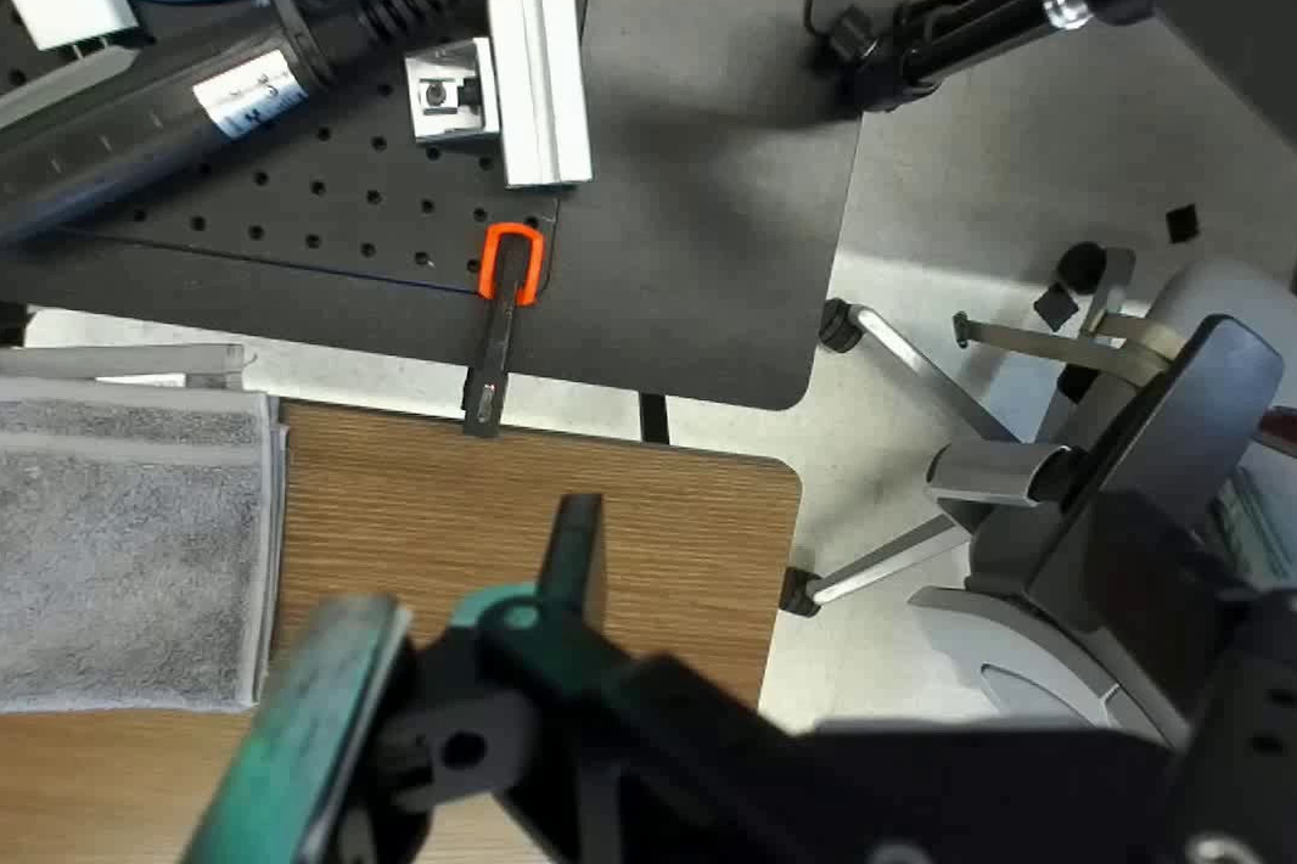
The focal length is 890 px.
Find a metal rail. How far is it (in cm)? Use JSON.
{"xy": [539, 84], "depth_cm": 41.2}
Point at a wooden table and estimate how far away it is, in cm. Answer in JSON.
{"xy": [406, 498], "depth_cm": 46.8}
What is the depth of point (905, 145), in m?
1.197
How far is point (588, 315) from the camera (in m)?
0.462
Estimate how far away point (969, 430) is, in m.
1.188
